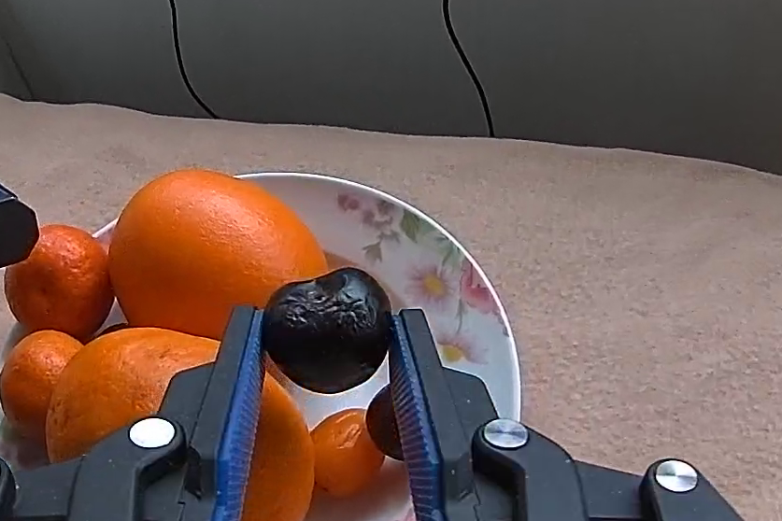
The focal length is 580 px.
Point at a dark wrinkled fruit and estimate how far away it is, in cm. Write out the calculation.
Position in the image: (325, 332)
Edges: (313, 280), (346, 389)
Size in pixels = √((346 - 313)² + (389 - 280)²) = 114 px
True size ≈ 2.4 cm
Depth = focal length × true size / size in pixels = 580 × 2.4 / 114 = 12.2 cm
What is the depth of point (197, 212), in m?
0.170
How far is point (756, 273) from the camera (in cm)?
18.5
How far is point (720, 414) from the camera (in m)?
0.152
